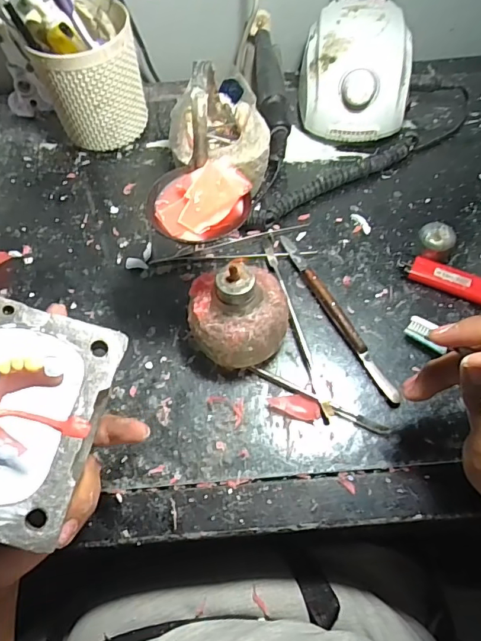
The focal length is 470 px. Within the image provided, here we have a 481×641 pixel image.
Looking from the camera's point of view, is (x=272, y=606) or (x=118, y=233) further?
(x=118, y=233)

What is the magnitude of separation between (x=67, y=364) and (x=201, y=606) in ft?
0.701

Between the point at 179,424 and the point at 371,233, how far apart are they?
0.797ft

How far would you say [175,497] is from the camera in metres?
0.333

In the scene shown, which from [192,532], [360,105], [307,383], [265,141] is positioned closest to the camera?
[192,532]

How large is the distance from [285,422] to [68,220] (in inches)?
11.16

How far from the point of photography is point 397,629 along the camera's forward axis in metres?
0.365

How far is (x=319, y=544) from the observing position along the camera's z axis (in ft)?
1.362

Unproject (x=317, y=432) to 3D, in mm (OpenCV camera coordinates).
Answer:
(57, 83, 348)

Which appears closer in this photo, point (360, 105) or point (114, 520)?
point (114, 520)

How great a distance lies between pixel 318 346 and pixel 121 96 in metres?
0.302

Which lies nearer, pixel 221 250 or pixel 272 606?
pixel 272 606

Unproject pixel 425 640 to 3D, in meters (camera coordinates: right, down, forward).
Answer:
(0.151, 0.263, 0.384)

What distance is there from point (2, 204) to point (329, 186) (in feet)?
1.055

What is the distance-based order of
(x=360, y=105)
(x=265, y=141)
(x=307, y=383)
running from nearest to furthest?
(x=307, y=383) → (x=265, y=141) → (x=360, y=105)

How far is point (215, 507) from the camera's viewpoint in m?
0.328

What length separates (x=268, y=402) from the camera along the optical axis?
356 millimetres

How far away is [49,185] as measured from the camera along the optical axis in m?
0.474

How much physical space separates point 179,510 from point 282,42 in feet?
1.706

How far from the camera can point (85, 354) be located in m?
0.288

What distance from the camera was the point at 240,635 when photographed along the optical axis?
31.0 centimetres

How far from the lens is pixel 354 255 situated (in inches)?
16.57

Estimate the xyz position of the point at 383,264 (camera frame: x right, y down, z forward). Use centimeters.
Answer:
(12.7, -5.0, 41.5)
